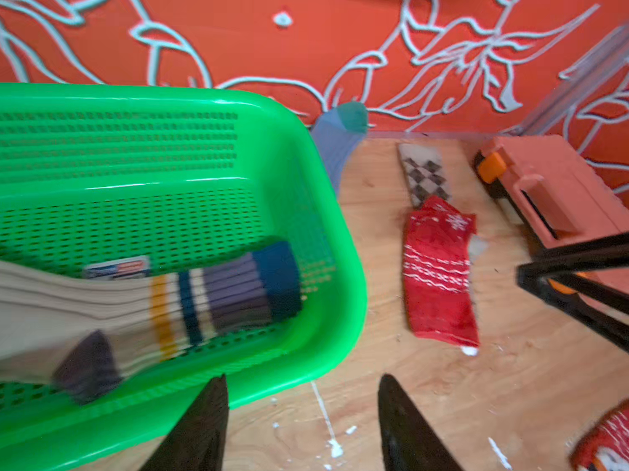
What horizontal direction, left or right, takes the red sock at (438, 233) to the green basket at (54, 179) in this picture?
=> Left.
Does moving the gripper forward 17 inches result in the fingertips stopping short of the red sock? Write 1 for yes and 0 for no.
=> 0
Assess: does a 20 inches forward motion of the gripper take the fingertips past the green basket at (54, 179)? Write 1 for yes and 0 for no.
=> 1
